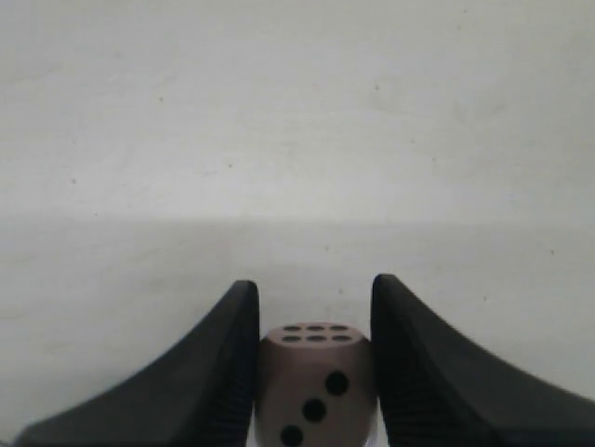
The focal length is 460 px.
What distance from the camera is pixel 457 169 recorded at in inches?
8.48

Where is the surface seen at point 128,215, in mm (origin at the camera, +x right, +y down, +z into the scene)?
(-68, 4, 187)

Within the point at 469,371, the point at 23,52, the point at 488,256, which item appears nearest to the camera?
the point at 469,371

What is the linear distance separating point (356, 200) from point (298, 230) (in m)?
0.030

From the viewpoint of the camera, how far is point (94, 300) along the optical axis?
18.3cm

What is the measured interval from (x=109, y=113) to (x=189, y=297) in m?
0.082

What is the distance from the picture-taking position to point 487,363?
76 millimetres

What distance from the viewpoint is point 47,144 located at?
183 mm

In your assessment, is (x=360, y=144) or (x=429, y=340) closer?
(x=429, y=340)

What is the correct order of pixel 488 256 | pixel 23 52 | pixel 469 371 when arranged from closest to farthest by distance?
1. pixel 469 371
2. pixel 23 52
3. pixel 488 256

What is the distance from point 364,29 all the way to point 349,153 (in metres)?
0.058

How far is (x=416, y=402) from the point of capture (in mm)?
61

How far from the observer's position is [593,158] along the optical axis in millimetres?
230

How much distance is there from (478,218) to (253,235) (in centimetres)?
10.6

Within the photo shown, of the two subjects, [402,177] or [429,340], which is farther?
[402,177]

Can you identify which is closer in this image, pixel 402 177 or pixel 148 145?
pixel 148 145

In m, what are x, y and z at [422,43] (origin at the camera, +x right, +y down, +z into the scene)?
(0.059, -0.076, 0.216)

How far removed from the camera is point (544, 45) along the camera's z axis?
22.8 cm

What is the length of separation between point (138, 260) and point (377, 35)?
14.5 cm

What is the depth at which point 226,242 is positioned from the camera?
193 mm

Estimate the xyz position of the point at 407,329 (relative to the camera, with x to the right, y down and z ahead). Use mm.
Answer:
(22, 24, 90)

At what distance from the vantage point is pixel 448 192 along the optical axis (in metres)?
0.214

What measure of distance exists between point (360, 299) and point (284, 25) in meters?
0.125
